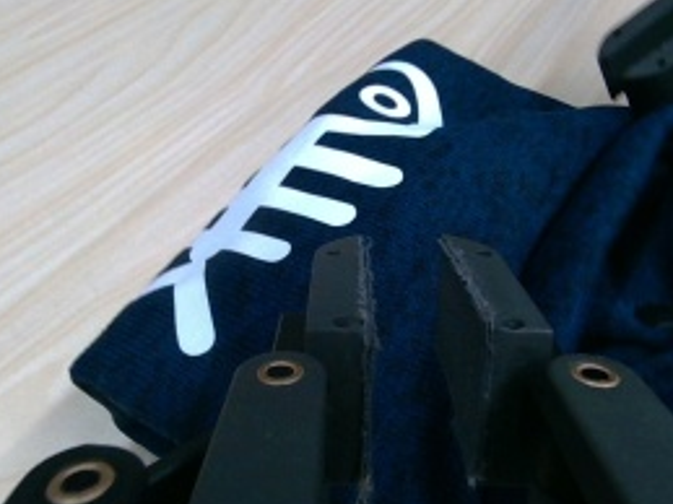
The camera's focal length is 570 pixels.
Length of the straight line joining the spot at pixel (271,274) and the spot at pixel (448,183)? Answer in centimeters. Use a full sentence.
As the crow flies, the spot at pixel (271,274) to the spot at pixel (448,183) is 6.3 cm.
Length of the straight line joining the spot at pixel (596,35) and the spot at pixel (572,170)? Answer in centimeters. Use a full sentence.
As the crow flies, the spot at pixel (596,35) to the spot at pixel (572,170) is 21.9 cm.
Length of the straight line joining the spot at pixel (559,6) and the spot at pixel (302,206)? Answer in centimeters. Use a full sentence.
As the crow flies, the spot at pixel (559,6) to the spot at pixel (302,206) is 28.4 cm.
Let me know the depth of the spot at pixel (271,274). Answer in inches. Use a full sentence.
The range from the camera to the spot at pixel (271,274) is 6.4 in.
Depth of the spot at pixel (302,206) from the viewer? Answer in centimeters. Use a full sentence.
Relative to the camera, the spot at pixel (302,206) sits at a depth of 17.9 cm.
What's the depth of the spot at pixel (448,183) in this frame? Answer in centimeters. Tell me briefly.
The depth of the spot at pixel (448,183) is 17.8 cm.
